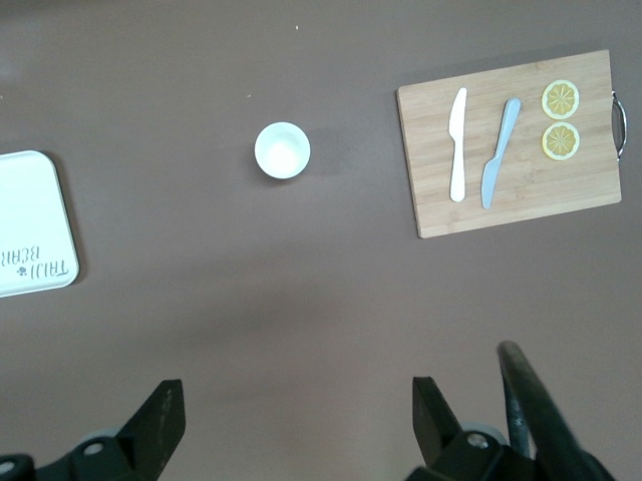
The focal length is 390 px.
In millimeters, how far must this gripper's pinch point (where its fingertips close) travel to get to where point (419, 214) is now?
498

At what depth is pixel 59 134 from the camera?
606 millimetres

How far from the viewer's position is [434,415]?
0.119 meters

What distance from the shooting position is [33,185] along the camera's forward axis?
61.1 cm

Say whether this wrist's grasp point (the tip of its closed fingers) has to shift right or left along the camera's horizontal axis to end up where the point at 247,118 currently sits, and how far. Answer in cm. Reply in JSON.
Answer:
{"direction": "left", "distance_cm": 10.9}

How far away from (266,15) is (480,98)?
0.354 meters

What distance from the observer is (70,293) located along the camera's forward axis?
0.638 metres

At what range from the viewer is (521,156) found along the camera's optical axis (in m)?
0.612

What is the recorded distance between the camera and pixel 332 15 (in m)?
0.591

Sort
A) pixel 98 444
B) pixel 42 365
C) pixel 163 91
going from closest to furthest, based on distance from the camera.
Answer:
1. pixel 98 444
2. pixel 163 91
3. pixel 42 365

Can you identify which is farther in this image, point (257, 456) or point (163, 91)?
point (257, 456)

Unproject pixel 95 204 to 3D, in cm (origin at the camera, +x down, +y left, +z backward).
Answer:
(-6.0, 36.6, -62.0)

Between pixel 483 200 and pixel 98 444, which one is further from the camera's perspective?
pixel 483 200

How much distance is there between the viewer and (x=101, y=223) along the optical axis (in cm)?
62.4

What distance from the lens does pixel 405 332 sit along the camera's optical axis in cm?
65.4

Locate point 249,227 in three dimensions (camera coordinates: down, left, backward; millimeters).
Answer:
(-23, 120, -629)

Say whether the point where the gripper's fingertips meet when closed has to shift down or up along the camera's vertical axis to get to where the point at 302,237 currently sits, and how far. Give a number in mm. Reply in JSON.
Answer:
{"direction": "up", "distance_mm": 66}

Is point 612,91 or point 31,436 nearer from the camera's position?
point 612,91

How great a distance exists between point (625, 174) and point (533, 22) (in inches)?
11.30

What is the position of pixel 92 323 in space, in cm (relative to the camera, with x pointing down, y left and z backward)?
(13.6, 38.6, -64.4)

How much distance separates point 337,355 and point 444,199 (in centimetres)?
31.2

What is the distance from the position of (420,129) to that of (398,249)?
0.191 m

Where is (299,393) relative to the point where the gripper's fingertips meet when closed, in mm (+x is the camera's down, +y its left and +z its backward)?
(200, 30, -501)

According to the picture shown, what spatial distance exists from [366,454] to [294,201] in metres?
0.460

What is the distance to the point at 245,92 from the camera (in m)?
0.604

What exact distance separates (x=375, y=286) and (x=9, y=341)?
0.620 meters

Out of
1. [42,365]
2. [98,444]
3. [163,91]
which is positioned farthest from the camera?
[42,365]
